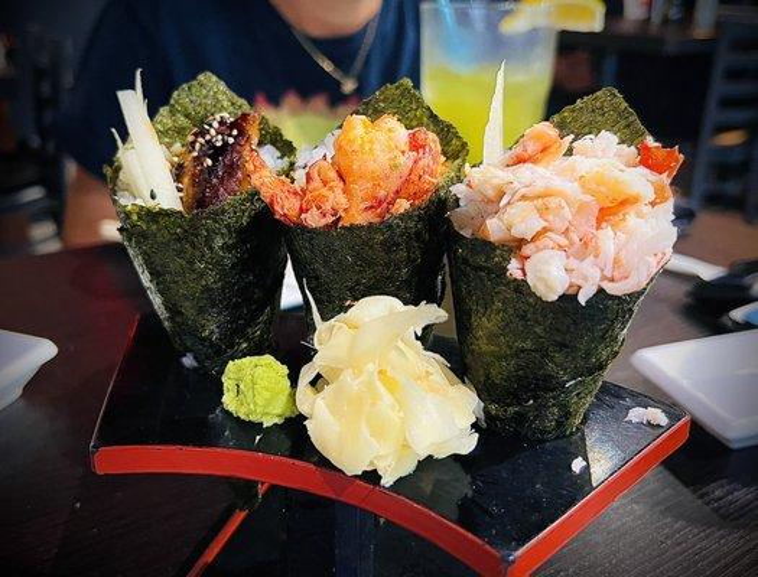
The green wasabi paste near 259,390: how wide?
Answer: 29 millimeters
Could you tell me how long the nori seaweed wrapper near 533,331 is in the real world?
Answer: 116 millimeters
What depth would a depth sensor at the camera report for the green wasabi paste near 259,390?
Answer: 375 millimeters
